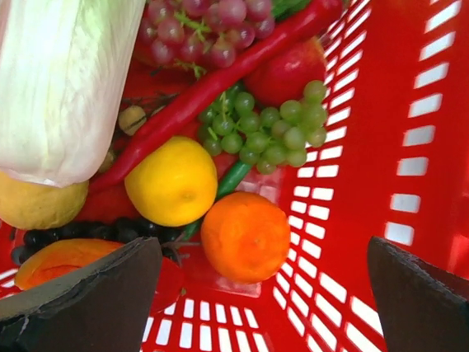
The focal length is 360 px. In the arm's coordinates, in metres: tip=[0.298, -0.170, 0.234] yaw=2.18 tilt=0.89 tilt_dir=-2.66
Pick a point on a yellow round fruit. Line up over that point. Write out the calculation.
Yellow round fruit: at (172, 180)
Spot straight below the gripper: (236, 224)
Error right in the image: about -0.051 m
Error up in the image: about 0.035 m
Image right, in the arm's axes = (cos(yaw), sin(yaw)) = (cos(2.18), sin(2.18)) = (-0.572, 0.820)
Image up, in the arm's axes = (-sin(yaw), cos(yaw)) = (-0.820, -0.572)
Move = error right * image right + error up * image up = -0.051 * (-0.572, 0.820) + 0.035 * (-0.820, -0.572) = (0.000, -0.062) m
Goal = tip + move = (0.298, -0.170) + (0.000, -0.062) = (0.298, -0.232) m
Distance to move = sqrt(0.000^2 + (-0.062)^2) = 0.062 m
Lined up to begin with (within 0.02 m)? 0.062 >= 0.02, so no
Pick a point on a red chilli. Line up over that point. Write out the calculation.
Red chilli: at (311, 21)
Spot straight below the gripper: (236, 224)
Error right in the image: about 0.052 m
Error up in the image: about 0.154 m
Image right, in the arm's axes = (cos(yaw), sin(yaw)) = (cos(2.18), sin(2.18)) = (-0.572, 0.820)
Image up, in the arm's axes = (-sin(yaw), cos(yaw)) = (-0.820, -0.572)
Move = error right * image right + error up * image up = 0.052 * (-0.572, 0.820) + 0.154 * (-0.820, -0.572) = (-0.156, -0.045) m
Goal = tip + move = (0.298, -0.170) + (-0.156, -0.045) = (0.142, -0.215) m
Distance to move = sqrt((-0.156)^2 + (-0.045)^2) = 0.162 m
Lined up to begin with (within 0.02 m)? 0.162 >= 0.02, so no
